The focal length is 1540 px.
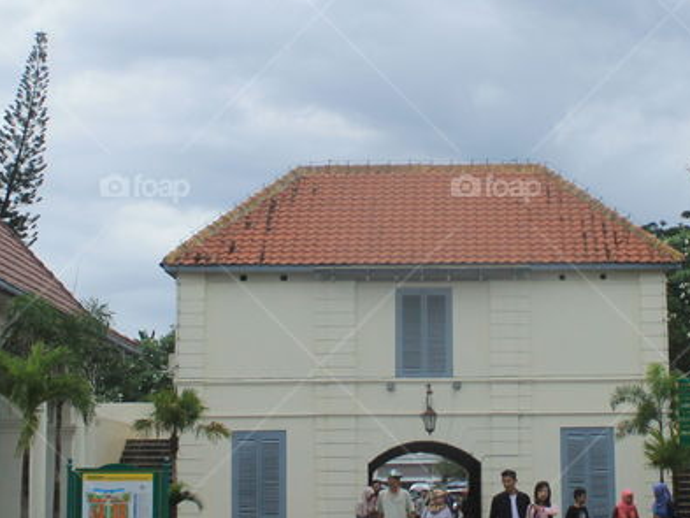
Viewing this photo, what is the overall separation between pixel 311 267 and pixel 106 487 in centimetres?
1290

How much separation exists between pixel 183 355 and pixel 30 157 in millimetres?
14711

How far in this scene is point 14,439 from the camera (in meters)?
23.7

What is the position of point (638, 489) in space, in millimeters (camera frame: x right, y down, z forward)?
(5837, 4583, 30379)

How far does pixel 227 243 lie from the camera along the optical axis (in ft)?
104

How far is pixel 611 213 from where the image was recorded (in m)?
32.6

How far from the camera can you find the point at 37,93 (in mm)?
44256

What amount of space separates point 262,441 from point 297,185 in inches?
239

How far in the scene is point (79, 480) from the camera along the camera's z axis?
18700 millimetres

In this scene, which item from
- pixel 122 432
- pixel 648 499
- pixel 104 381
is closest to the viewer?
pixel 648 499

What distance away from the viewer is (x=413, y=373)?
31.1m

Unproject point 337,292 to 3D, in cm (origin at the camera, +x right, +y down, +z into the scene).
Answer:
(-13, 67, 3125)

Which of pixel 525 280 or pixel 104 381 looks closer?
pixel 525 280

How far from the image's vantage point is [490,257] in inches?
1227

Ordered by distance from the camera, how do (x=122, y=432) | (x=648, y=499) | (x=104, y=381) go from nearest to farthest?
(x=648, y=499) < (x=122, y=432) < (x=104, y=381)

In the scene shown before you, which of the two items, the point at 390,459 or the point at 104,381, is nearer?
the point at 390,459

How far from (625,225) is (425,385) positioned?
18.2 ft

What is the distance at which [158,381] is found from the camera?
5102cm

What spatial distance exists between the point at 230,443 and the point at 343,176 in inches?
268

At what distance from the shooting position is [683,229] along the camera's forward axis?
142 feet

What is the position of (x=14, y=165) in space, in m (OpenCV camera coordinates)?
(-9.15, -2.60, 43.59)

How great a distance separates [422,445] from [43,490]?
8.87 meters
